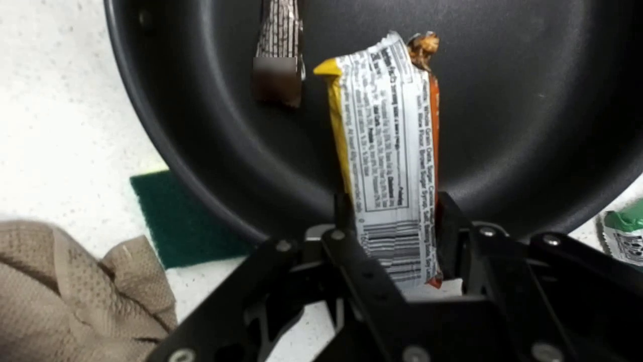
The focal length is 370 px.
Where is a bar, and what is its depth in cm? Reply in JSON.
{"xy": [384, 135], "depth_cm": 14.9}
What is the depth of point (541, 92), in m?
0.224
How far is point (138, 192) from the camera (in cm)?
24.5
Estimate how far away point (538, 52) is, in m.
0.220
